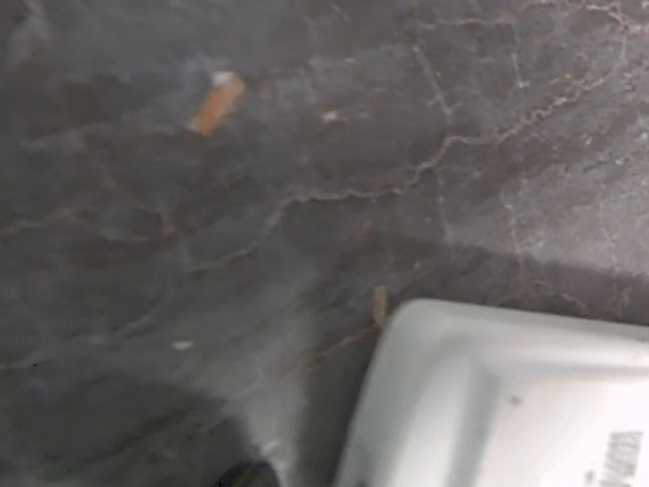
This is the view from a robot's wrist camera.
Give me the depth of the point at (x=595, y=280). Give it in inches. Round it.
Roughly 5 inches.

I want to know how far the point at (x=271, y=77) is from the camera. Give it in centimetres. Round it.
Roughly 10 centimetres.

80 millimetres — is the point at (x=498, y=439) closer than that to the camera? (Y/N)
N.

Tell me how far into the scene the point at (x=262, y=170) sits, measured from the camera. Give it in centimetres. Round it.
Roughly 11 centimetres.

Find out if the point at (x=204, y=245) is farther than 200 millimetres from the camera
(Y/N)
N.

